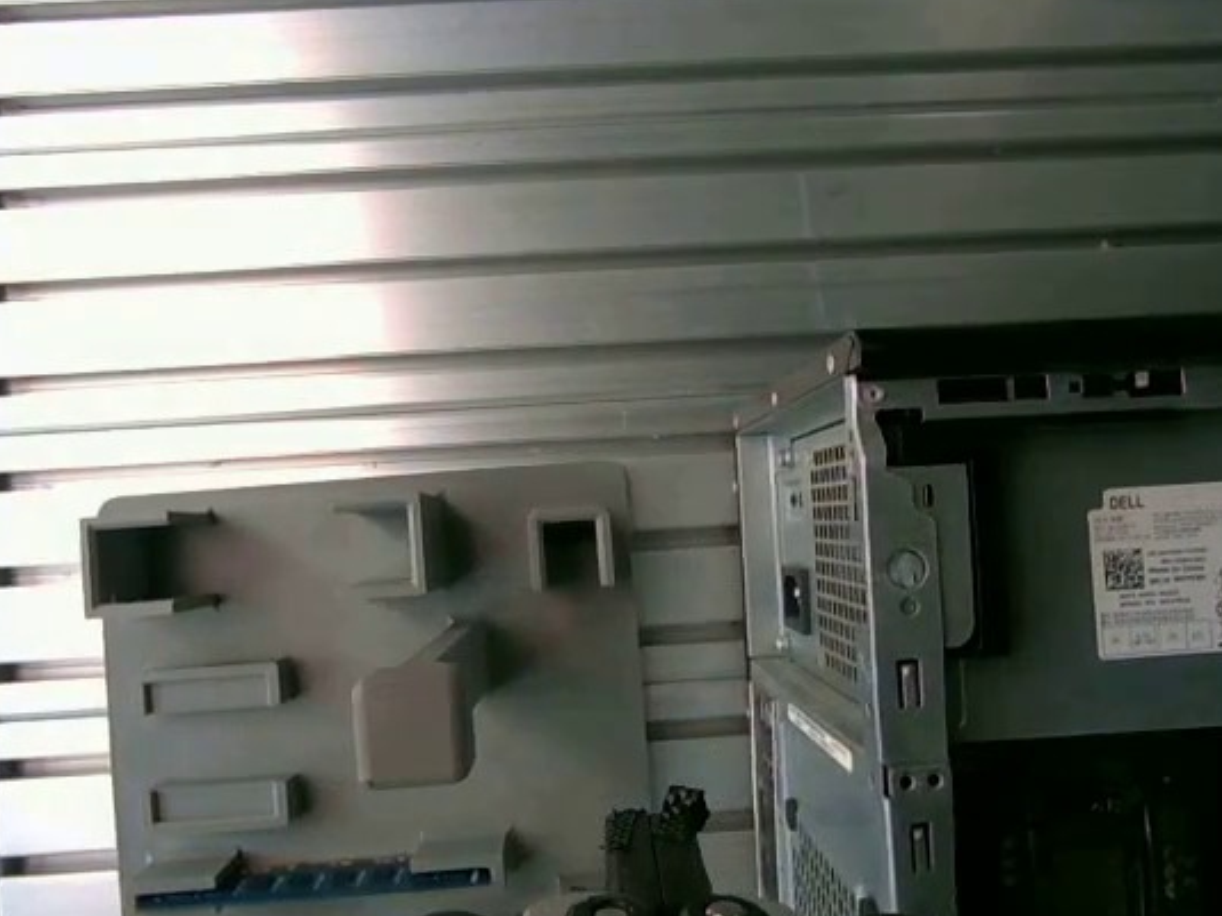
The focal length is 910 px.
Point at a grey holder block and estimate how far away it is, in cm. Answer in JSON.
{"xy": [409, 706], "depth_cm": 23.3}
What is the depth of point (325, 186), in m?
0.383
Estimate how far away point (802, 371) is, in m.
0.259
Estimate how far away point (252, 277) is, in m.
0.382
